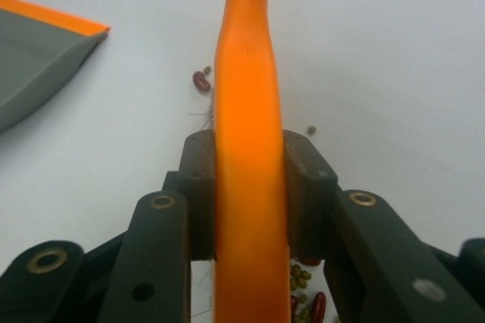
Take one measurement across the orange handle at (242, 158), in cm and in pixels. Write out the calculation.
Physical span: about 2.0 cm
Endpoints: (216, 158), (282, 158)
Span in the image = 282 - 216 = 66 px
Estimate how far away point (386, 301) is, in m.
0.049
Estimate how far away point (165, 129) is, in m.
0.183
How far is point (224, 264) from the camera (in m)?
0.081
